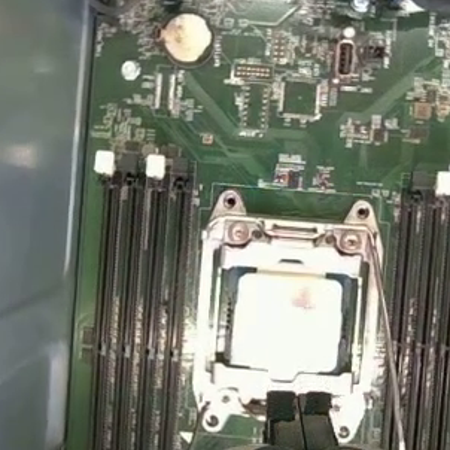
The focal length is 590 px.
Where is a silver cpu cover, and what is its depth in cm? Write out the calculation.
Location: (289, 301)
Edges: (196, 309), (378, 320)
Apparent size = √((378 − 196)² + (320 − 309)²) = 182 px
Actual size ≈ 7.6 cm
Depth = focal length × actual size ÷ apparent size = 590 × 7.6 ÷ 182 = 24.6 cm
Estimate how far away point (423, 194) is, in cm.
23.9
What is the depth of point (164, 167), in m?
0.24
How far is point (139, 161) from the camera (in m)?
0.23
